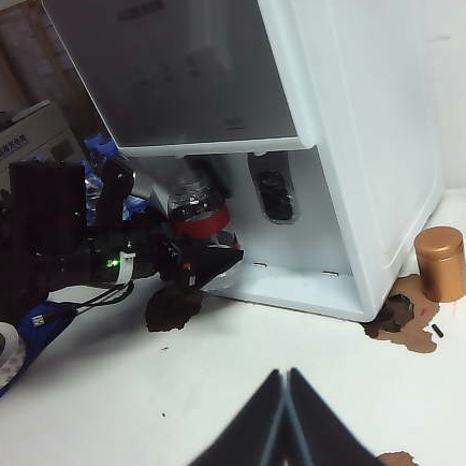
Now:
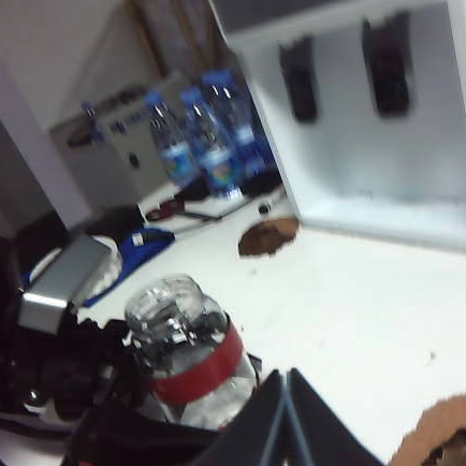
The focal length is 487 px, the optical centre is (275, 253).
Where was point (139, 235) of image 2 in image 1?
[38, 315]
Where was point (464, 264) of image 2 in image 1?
[349, 332]
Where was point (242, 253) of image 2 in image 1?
[150, 326]
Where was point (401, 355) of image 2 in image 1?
hidden
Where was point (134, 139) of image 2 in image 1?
[3, 173]
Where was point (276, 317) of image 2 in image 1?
[195, 399]
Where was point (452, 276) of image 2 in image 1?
[341, 346]
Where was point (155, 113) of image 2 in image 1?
hidden
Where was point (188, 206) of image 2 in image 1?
hidden
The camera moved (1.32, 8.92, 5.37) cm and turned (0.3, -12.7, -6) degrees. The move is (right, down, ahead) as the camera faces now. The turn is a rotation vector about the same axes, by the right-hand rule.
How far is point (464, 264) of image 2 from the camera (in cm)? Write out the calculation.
In image 1: (349, 332)
Lens distortion: small
With the camera's turn undone = (349, 332) rotated by (-0.3, 12.7, 6) degrees = (456, 353)
Parallax in y = 353 − 264 = 89 px
Pixels from centre = 353 − 253 = 100 px
Depth = (focal length × move down − pixels from centre × move ahead) / parallax = (487 × 8.92 − 100 × 5.37) / 89 = (4344.04 − 537) / 89 = 3807.04 / 89 = 42.8 cm
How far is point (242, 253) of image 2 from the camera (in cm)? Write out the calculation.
In image 1: (150, 326)
Lens distortion: small
With the camera's turn undone = (150, 326) rotated by (-0.3, 12.7, 6) degrees = (254, 319)
Parallax in y = 319 − 253 = 66 px
Pixels from centre = 319 − 253 = 66 px
Depth = (focal length × move down − pixels from centre × move ahead) / parallax = (487 × 8.92 − 66 × 5.37) / 66 = (4344.04 − 354.42) / 66 = 3989.62 / 66 = 60.4 cm
